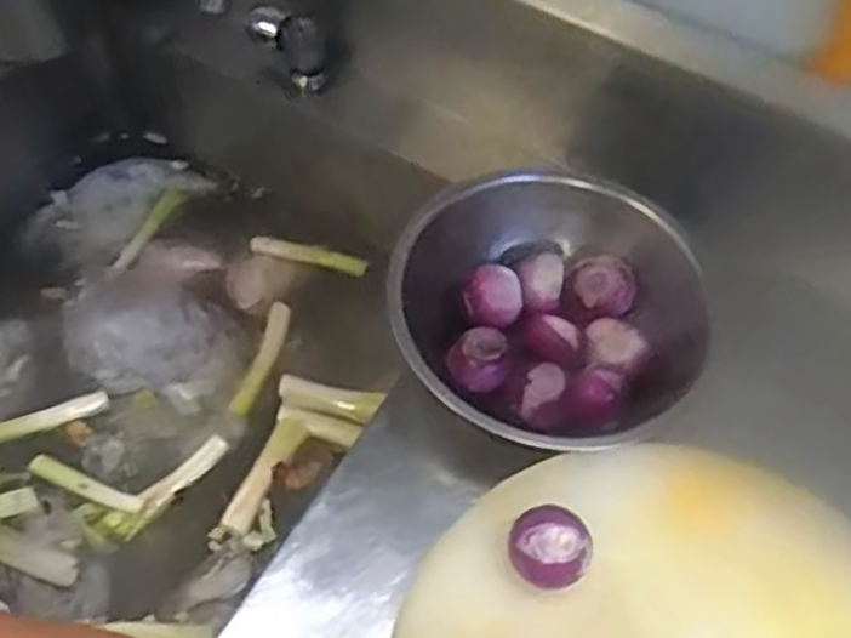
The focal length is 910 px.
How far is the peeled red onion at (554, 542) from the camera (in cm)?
56.0
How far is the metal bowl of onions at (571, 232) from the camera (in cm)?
71.2
